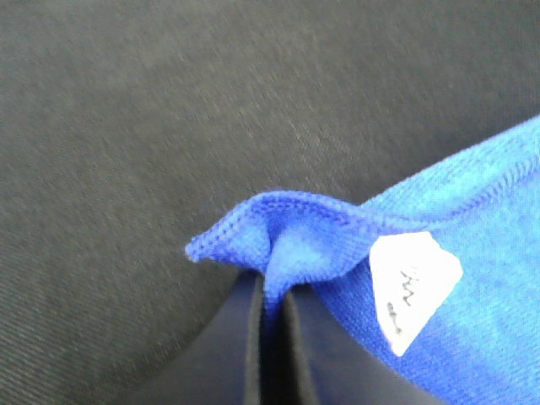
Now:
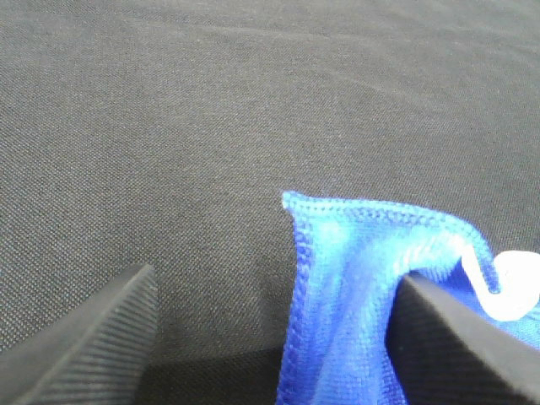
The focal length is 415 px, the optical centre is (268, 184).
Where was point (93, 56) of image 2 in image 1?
[15, 54]
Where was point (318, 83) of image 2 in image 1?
out of view
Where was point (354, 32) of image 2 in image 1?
out of view
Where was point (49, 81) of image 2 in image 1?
out of view
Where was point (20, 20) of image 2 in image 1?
out of view
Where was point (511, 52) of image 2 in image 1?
out of view
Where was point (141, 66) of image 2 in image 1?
[67, 43]
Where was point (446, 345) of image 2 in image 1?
on the gripper
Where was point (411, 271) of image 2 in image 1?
moved
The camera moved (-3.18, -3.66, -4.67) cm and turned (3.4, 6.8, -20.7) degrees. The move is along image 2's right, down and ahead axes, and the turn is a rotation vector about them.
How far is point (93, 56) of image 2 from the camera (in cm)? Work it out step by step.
Match in image 1: (15, 54)
Lens distortion: small
Without the rotation = (15, 54) rotated by (-3.4, -6.8, 20.7) degrees = (14, -22)
Parallax in x = 14 − 93 = -79 px
Pixels from centre = 14 − 268 = -254 px
Depth = (focal length × move right − pixels from centre × move ahead) / parallax = (415 × (-3.18) − (-254) × (-4.67)) / (-79) = (-1319.7 − 1186.18) / (-79) = -2505.88 / (-79) = 31.7 cm
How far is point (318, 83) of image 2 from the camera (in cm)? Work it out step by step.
Match in image 1: out of view, so can't triangulate
Estimated depth ≈ 36.2 cm
